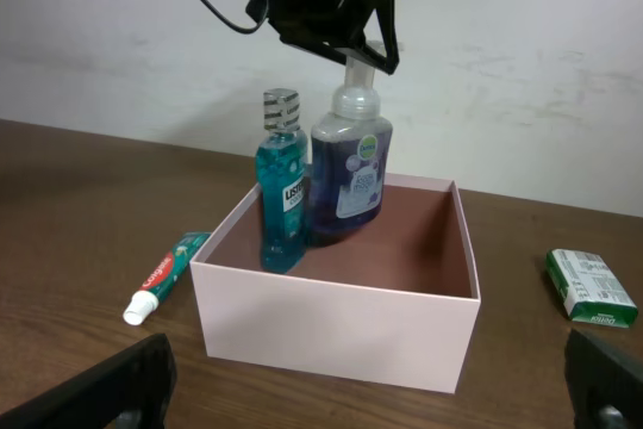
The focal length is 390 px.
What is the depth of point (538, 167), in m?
0.58
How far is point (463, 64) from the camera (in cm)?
53.5
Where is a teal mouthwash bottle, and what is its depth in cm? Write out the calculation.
Pixel: (282, 149)
Edge pixels: (258, 180), (303, 181)
Apparent span = √((303 − 258)² + (181 − 180)²) = 45 px
Actual span ≈ 4.1 cm
Depth = focal length × actual span ÷ apparent span = 390 × 4.1 ÷ 45 = 35.5 cm
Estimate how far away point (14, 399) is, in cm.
25.8
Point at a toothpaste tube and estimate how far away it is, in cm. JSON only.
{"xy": [153, 292], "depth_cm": 33.5}
